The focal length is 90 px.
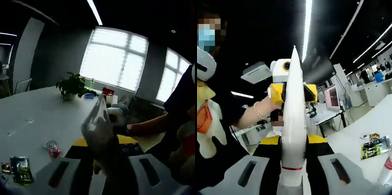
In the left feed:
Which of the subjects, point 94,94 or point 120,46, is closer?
point 94,94

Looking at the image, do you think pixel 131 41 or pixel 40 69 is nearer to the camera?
pixel 131 41

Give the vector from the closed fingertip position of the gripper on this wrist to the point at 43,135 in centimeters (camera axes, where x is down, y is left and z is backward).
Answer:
(18.4, 34.2, -29.1)

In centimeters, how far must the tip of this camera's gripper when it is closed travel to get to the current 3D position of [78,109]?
79.8

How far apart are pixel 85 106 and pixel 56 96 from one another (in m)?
0.436

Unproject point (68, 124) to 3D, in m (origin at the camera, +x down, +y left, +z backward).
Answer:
(0.206, 0.218, -0.600)

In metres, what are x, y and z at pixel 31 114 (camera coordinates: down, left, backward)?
(0.139, 0.551, -0.547)

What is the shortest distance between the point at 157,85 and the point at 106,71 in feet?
5.254

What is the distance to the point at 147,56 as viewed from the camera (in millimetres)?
1959

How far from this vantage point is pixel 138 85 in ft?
7.358

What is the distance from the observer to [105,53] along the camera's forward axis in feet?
7.484

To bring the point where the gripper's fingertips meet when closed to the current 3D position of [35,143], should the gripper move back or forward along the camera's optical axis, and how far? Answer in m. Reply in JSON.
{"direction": "forward", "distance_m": 0.210}

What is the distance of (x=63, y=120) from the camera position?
2.059 ft

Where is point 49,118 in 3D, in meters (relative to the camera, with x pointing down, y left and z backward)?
(0.168, 0.383, -0.589)

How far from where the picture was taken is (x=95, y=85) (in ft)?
8.258

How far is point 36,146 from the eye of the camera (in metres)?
0.318

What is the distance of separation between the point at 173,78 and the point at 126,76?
1.653 m

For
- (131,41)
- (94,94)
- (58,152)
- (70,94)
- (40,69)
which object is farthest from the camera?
(40,69)

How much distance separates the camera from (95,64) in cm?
241.5

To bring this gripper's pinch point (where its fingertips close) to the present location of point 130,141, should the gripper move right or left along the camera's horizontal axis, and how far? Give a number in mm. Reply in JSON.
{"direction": "right", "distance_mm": 36}

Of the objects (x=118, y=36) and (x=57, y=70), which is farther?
(x=57, y=70)

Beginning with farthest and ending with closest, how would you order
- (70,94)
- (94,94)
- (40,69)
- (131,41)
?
(40,69) → (131,41) → (94,94) → (70,94)

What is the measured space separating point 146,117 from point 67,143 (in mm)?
2221

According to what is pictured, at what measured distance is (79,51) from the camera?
235.4cm

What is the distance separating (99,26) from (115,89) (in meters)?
2.128

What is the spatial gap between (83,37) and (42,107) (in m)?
2.534

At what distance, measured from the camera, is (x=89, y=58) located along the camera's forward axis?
240.8cm
